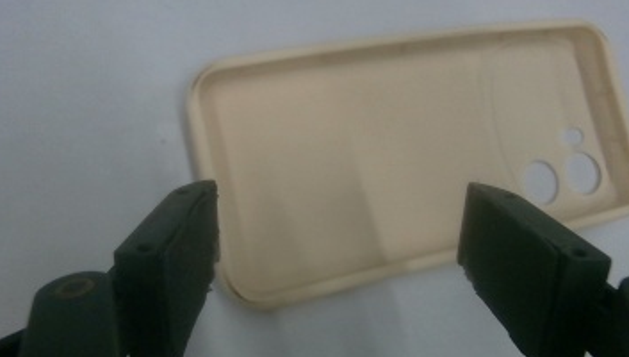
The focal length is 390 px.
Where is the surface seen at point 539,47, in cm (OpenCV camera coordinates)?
(9.5, -5.5, 16.5)

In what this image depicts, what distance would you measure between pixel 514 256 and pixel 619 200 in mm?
122

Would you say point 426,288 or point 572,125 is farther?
point 572,125

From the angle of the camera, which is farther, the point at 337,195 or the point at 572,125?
the point at 572,125

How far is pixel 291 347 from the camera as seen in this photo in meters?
0.13

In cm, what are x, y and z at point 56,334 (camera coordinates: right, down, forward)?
(-3.6, 2.2, 5.2)

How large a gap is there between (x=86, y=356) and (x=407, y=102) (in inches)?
5.11

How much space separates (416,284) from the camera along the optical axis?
0.464ft

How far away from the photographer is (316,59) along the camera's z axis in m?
0.14

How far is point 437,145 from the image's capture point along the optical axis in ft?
0.49

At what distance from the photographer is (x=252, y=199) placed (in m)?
0.13

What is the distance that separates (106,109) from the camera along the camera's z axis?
0.412ft

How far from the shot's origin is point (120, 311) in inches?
2.44

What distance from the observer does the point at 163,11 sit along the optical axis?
0.13 meters

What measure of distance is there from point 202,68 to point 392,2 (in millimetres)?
79

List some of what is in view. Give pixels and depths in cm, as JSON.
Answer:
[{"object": "white counter", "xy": [61, 72], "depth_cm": 12.4}, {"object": "beige phone case", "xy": [391, 143], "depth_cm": 14.6}]

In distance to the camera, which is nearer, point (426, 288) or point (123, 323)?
point (123, 323)
